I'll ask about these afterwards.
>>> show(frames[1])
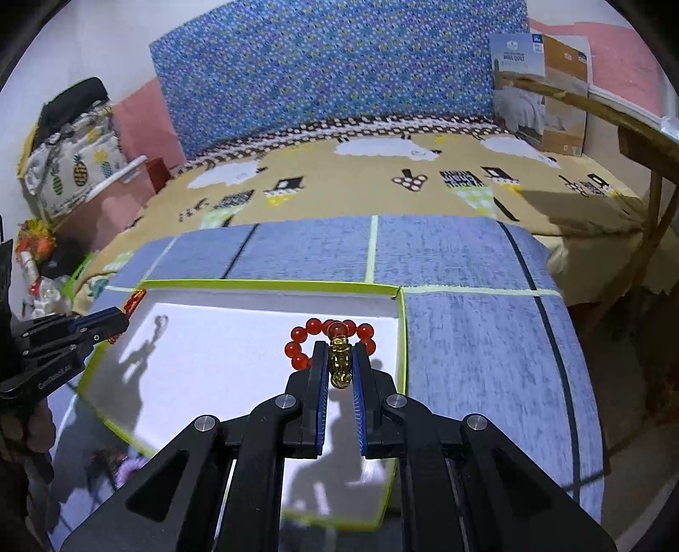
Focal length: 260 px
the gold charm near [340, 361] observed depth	4.5 inches
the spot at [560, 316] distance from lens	6.5 inches
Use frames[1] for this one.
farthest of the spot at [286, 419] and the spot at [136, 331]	The spot at [136, 331]
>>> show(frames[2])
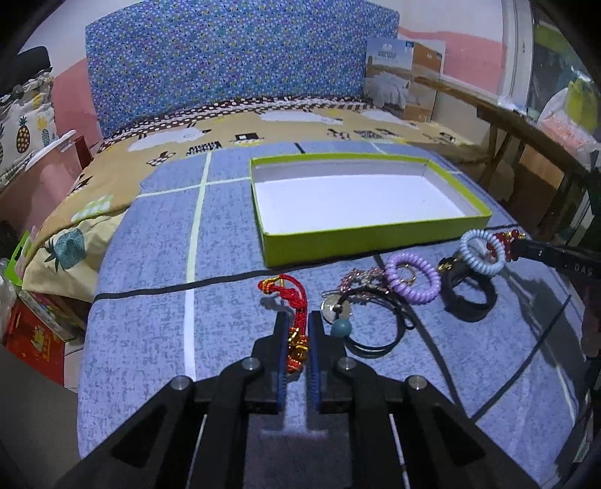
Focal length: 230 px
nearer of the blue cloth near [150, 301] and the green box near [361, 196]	The blue cloth
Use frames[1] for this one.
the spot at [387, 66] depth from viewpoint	34.0 inches
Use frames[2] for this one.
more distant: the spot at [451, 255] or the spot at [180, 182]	The spot at [180, 182]
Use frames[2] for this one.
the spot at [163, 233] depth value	8.2 inches
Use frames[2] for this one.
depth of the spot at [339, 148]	14.9 inches
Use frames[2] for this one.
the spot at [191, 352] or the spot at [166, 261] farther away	The spot at [166, 261]
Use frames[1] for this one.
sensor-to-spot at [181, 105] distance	38.1 inches
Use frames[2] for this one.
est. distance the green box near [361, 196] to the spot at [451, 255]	5.0 inches
